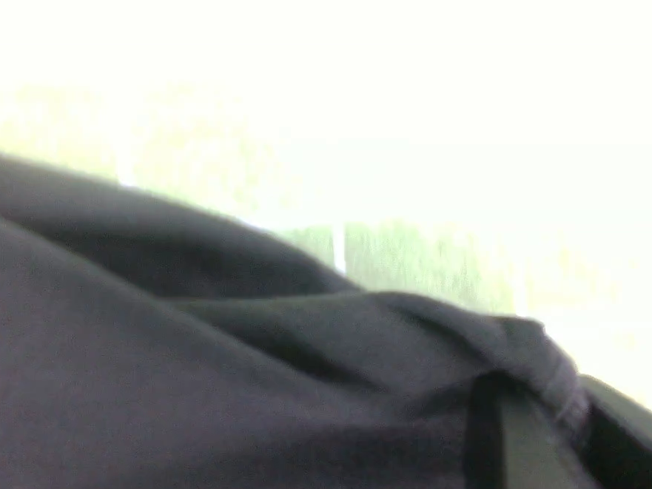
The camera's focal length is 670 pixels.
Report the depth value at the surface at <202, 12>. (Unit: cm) 14.5cm
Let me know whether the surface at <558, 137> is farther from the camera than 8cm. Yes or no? Yes
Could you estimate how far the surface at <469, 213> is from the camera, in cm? 17.0cm
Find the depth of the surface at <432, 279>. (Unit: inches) 6.7in
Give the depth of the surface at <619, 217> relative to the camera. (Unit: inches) 7.2in
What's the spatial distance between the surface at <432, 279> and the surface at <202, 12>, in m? 0.083m
